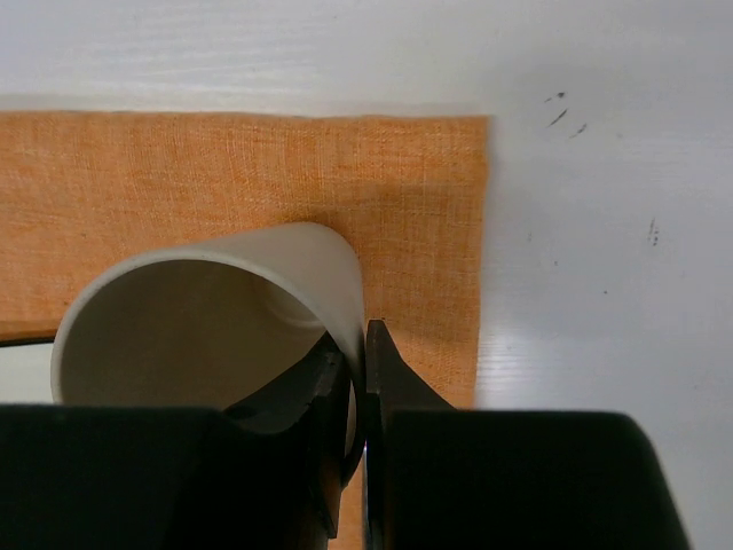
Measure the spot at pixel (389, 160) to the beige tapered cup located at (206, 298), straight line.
11.3 centimetres

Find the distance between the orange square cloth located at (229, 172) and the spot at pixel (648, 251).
24.1 centimetres

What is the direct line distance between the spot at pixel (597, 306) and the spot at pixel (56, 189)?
31.5 centimetres

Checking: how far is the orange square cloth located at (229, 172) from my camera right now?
23.6 centimetres

